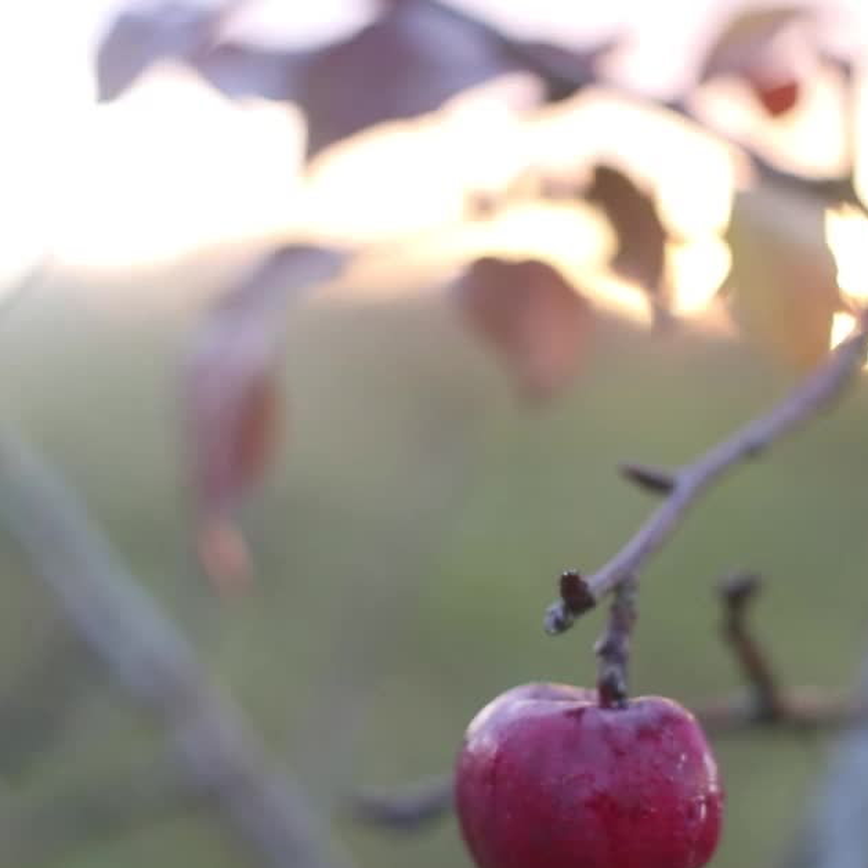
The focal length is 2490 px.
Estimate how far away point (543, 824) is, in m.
0.245
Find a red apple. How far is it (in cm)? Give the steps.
Location: (583, 800)
Edges: (456, 787), (718, 814)
Apparent size = √((718 - 456)² + (814 - 787)²) = 263 px
Real size ≈ 2.6 cm
Distance = focal length × real size / apparent size = 2490 × 2.6 / 263 = 24.6 cm
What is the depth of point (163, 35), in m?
0.319
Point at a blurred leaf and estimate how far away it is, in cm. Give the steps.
Location: (241, 401)
Edges: (212, 581), (279, 249)
Apparent size = √((279 - 212)² + (581 - 249)²) = 339 px
Real size ≈ 4.8 cm
Distance = focal length × real size / apparent size = 2490 × 4.8 / 339 = 35.3 cm
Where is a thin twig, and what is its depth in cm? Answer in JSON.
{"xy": [730, 458], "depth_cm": 25.3}
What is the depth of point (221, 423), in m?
0.350
